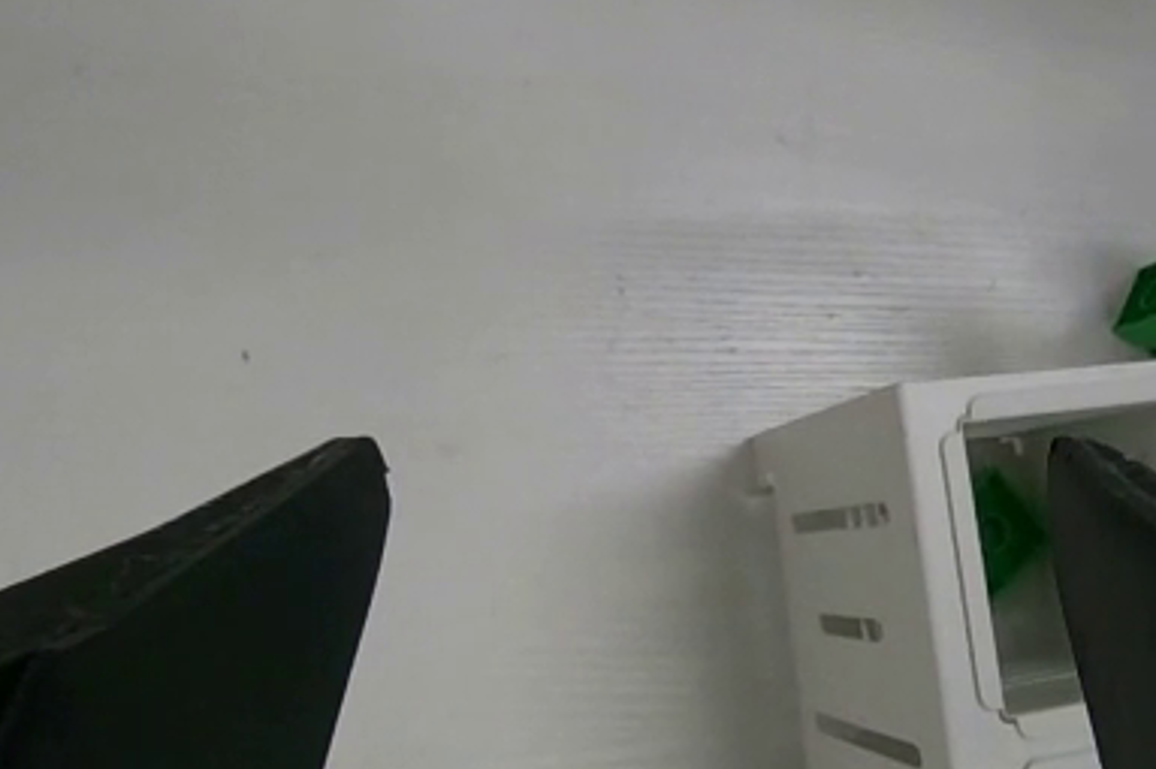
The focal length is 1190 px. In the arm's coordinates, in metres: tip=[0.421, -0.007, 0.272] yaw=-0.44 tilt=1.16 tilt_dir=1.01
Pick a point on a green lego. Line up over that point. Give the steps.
Green lego: at (1003, 523)
Spot straight below the gripper: (526, 569)
Error right in the picture ≈ 0.155 m
Error up in the picture ≈ 0.016 m
Picture right, in the arm's axes = (cos(yaw), sin(yaw)) = (cos(-0.44), sin(-0.44)) = (0.905, -0.426)
Picture up, in the arm's axes = (-sin(yaw), cos(yaw)) = (0.426, 0.905)
Move = error right × picture right + error up × picture up = 0.155 × (0.905, -0.426) + 0.016 × (0.426, 0.905) = (0.147, -0.052) m
New position = tip + move = (0.421, -0.007) + (0.147, -0.052) = (0.568, -0.059) m
Distance to move = √(0.147² + (-0.052)²) = 0.156 m
Lined up before the move (within 0.02 m)? 0.156 ≥ 0.02, so no
